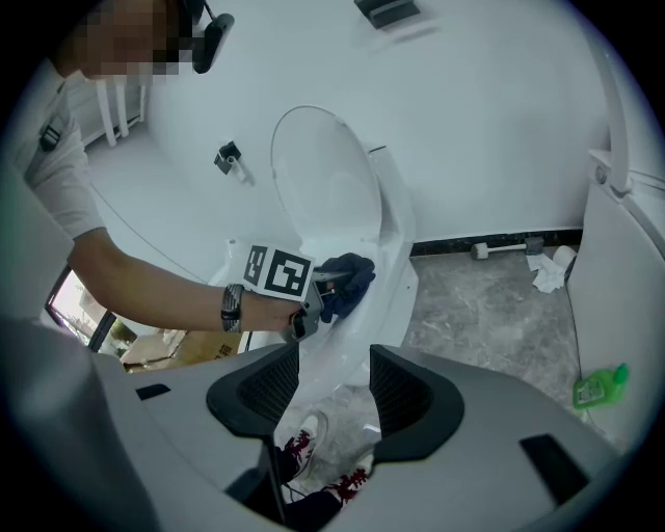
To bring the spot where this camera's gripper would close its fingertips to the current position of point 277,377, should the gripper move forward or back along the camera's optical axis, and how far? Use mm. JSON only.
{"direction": "back", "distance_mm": 35}

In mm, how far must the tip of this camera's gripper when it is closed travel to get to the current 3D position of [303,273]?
118

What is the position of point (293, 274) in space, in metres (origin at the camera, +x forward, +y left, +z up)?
(0.201, 0.055, -0.008)

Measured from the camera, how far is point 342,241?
0.464 meters

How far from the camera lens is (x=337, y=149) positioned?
1.128 ft

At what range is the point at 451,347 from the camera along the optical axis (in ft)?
1.489

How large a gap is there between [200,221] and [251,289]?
73.13 inches

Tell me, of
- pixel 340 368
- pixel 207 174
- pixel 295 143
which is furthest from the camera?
pixel 207 174

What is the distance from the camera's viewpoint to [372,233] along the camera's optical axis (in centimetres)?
40.5

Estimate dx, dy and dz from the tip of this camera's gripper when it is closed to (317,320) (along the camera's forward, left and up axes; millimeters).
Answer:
(159, 24, -37)

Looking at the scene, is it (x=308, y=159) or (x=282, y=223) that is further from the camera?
(x=282, y=223)

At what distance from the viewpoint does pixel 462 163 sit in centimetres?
42.8

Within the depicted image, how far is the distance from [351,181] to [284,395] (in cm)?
43.4

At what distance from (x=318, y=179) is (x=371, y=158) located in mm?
166

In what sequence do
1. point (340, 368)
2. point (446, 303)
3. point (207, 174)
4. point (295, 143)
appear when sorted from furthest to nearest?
point (207, 174) > point (446, 303) > point (295, 143) > point (340, 368)

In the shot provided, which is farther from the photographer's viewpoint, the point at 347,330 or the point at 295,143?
the point at 295,143

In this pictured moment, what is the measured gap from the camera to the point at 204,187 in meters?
1.175

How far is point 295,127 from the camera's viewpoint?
0.345 metres

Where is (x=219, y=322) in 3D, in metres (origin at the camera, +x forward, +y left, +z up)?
(0.188, 0.165, -0.076)

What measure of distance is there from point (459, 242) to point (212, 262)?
213.5 centimetres

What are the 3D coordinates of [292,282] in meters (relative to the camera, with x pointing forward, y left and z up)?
(0.201, 0.056, -0.017)

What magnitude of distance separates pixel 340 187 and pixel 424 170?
1.307 ft

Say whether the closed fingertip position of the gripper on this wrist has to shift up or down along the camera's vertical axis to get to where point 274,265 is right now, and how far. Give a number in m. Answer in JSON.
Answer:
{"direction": "up", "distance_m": 0.057}

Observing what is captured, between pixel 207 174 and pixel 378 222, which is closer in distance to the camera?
pixel 378 222

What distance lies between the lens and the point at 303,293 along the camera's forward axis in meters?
0.211

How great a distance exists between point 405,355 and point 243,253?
1.410 metres

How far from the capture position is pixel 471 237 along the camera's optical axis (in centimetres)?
61.0
